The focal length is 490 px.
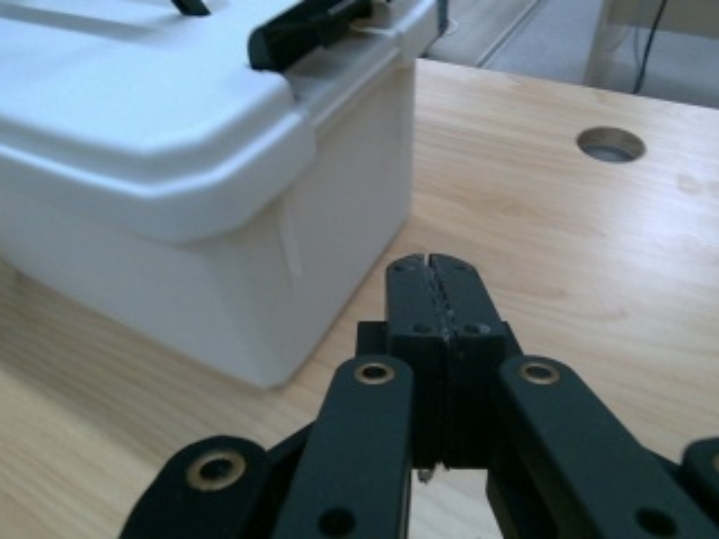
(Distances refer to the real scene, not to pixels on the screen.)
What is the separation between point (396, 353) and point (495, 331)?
0.016 metres

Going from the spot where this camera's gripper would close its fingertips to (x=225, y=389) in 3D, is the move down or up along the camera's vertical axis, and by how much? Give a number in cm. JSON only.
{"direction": "down", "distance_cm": 5.1}

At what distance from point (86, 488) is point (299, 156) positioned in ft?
0.576

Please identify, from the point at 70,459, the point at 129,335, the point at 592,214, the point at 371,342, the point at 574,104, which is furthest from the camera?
the point at 574,104

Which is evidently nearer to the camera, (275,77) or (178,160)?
(178,160)

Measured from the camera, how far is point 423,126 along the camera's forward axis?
39.2cm

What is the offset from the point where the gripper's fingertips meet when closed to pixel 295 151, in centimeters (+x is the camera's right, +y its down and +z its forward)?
(-3.6, -4.8, 5.1)

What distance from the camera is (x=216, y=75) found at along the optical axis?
16.5 cm

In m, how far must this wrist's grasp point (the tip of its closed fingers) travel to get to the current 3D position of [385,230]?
0.176

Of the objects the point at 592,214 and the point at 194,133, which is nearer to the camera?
the point at 194,133

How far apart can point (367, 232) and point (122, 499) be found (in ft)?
0.545

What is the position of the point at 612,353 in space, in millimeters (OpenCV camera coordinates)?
(127, 42, 237)

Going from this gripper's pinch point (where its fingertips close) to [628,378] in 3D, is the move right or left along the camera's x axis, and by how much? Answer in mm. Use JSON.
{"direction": "right", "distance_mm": 114}

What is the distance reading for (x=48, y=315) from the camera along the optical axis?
0.292 metres

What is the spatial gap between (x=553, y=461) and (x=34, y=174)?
178 mm

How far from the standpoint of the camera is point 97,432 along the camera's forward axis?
0.776 feet

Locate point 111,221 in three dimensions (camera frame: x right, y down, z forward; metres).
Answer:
(-0.079, -0.015, 0.159)

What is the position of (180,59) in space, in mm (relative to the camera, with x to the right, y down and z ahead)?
(-64, -76, 179)

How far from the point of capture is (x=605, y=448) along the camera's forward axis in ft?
0.182

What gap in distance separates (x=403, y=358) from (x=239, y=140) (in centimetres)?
9.4

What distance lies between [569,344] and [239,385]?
16.8cm

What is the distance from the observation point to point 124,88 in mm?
166

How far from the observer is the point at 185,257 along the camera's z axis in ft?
0.577

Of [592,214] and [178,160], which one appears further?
[592,214]

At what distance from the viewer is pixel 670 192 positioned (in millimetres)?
313

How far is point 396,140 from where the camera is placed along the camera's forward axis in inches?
9.88

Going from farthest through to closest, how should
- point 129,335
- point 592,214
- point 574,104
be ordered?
1. point 574,104
2. point 592,214
3. point 129,335
